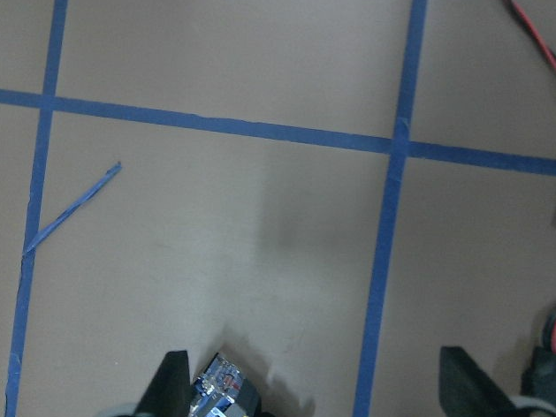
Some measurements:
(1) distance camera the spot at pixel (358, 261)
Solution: About 262 millimetres from the camera.
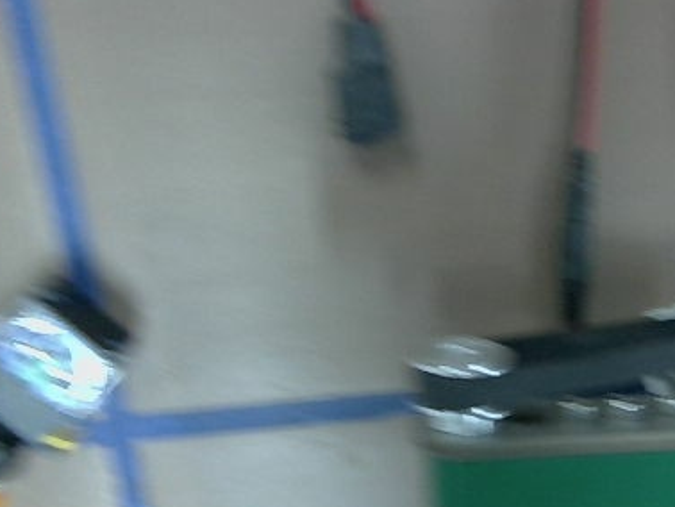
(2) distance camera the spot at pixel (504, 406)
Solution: About 228 millimetres from the camera.
